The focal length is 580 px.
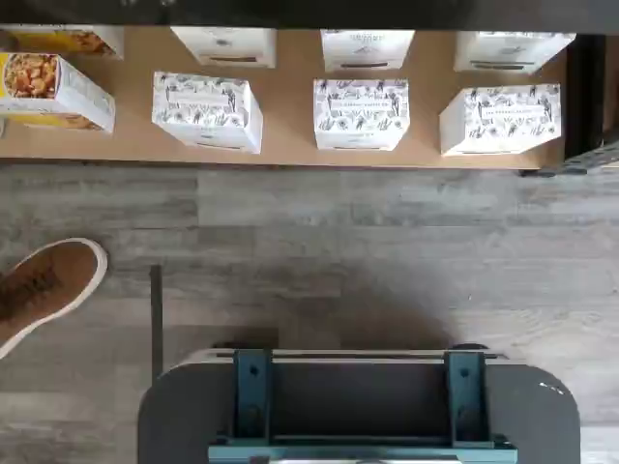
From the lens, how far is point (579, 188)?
39.26 inches

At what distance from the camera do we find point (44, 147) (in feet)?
3.11

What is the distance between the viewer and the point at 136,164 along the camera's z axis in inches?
40.20

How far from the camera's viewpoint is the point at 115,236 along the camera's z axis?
1.02m

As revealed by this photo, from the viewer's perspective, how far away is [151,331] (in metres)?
1.02

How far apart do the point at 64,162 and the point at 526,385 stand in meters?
0.82

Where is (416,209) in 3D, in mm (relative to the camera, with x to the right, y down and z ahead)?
(170, -58, 1004)

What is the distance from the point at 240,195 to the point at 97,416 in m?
0.46

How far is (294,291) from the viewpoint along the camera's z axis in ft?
3.32

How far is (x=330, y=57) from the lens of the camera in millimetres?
832

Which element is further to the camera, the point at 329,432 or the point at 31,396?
the point at 31,396

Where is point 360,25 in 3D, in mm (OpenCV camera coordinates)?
(24, -125, 337)

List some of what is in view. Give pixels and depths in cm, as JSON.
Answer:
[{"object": "brown shoe", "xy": [44, 290], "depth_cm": 96.9}, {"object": "dark mount", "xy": [357, 406], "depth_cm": 67.8}]

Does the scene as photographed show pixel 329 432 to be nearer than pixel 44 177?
Yes

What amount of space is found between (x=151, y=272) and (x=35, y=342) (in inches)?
9.35

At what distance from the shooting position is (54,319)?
1.02 metres

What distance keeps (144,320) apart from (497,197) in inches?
25.42
